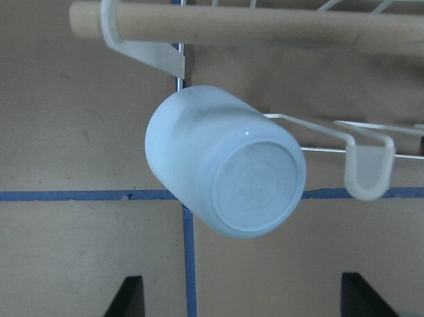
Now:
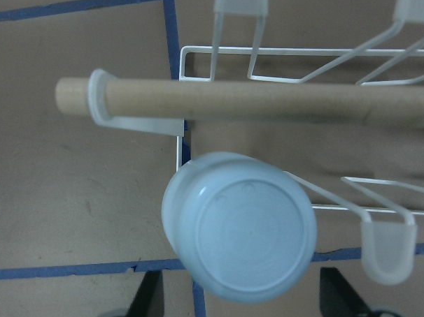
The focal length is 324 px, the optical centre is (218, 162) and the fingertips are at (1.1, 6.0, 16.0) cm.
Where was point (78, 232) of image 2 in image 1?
[76, 160]
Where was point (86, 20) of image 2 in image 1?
out of view
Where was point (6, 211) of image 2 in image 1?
[7, 137]
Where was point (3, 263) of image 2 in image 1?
[4, 186]
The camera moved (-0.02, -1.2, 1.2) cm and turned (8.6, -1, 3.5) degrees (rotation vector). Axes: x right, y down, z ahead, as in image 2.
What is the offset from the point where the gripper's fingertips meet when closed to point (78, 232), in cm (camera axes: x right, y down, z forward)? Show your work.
Same point in image 1: (76, 160)
Lens distortion: small
With the camera's turn undone = (76, 160) rotated by (-8.6, 1, -3.5) degrees = (83, 217)
Disparity in y = 217 - 232 = -15 px
Pixels from centre = 217 - 162 = 55 px
Depth = (focal length × move down - pixels from centre × move ahead) / disparity = (324 × (-1.2) - 55 × 1.2) / (-15) = (-388.8 - 66) / (-15) = -454.8 / (-15) = 30.3 cm
Right of the camera = (x - centre x) × depth / focal length = (78 - 218) × 30.3 / 324 = -13.1 cm
Down from the camera = (y - centre y) × depth / focal length = (232 - 162) × 30.3 / 324 = 6.5 cm
Offset = (right, down, depth) - fingertips = (-13.1, 6.5, 30.3) - (1.1, 6.0, 16.0) = (-14.2, 0.5, 14.3) cm
Between the fingers? no
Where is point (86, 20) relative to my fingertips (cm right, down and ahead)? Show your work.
Same point in image 1: out of view, so can't triangulate
Depth ≈ 28.7 cm
Right of the camera ≈ -11.8 cm
Down from the camera ≈ -12.7 cm
Offset = (right, down, depth) - fingertips = (-11.8, -12.7, 28.7) - (1.1, 6.0, 16.0) = (-12.9, -18.7, 12.7) cm
Between the fingers? no
